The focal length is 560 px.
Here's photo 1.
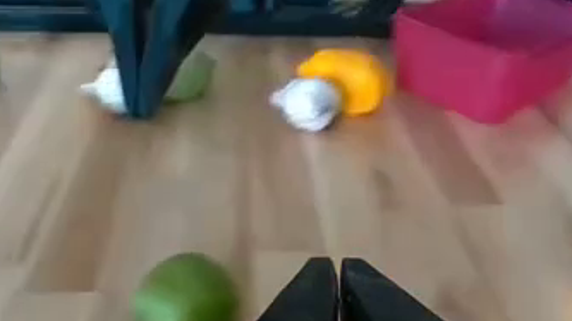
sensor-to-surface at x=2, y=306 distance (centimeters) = 28.8
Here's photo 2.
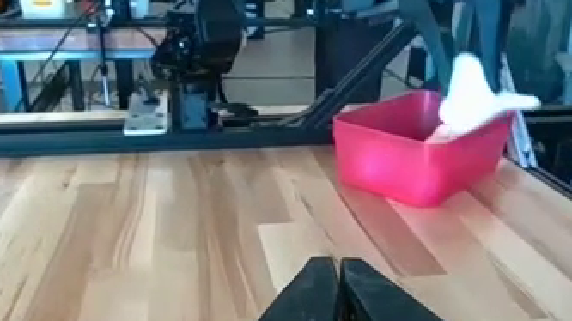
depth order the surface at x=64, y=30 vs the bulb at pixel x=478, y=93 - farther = surface at x=64, y=30
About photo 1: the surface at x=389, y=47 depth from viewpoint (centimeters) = 61.0
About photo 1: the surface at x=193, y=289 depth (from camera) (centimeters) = 25.3
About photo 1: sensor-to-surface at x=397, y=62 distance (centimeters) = 51.8
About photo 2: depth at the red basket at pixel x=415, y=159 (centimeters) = 50.1
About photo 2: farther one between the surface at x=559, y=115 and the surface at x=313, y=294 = surface at x=559, y=115
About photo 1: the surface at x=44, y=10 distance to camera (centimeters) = 60.3
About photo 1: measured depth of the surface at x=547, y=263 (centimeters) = 33.7
